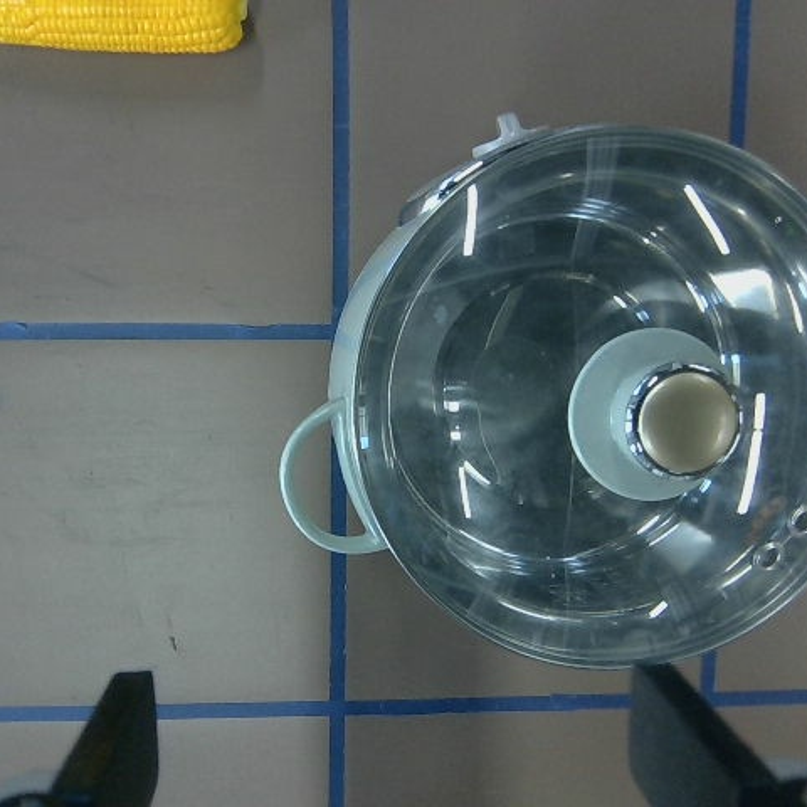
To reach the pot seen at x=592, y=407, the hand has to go right.
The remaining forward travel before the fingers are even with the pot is 0.15 metres.
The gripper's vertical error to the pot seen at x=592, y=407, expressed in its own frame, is 0.04 metres up.
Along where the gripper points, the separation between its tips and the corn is 0.28 metres.
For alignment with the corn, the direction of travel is left.
